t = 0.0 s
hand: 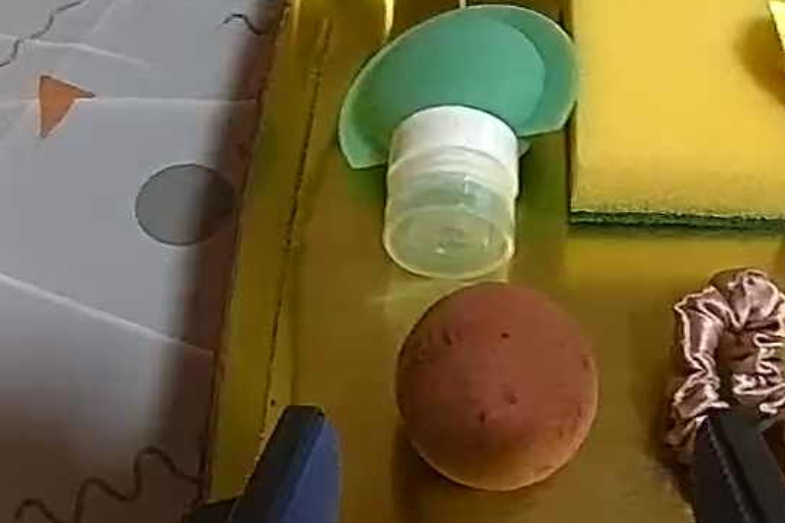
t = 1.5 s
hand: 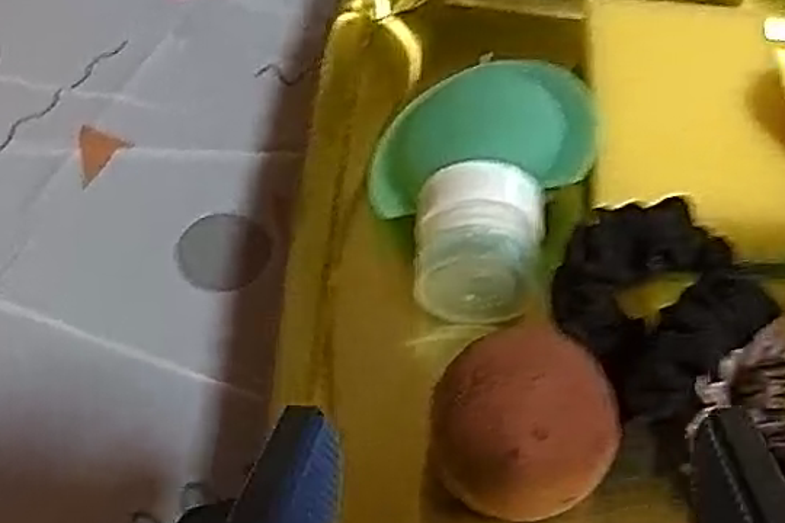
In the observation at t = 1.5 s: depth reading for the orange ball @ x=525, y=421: 0.188 m
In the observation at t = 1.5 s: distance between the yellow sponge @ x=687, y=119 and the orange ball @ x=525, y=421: 0.127 m
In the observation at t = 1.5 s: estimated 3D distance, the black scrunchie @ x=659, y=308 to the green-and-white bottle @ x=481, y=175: 0.063 m
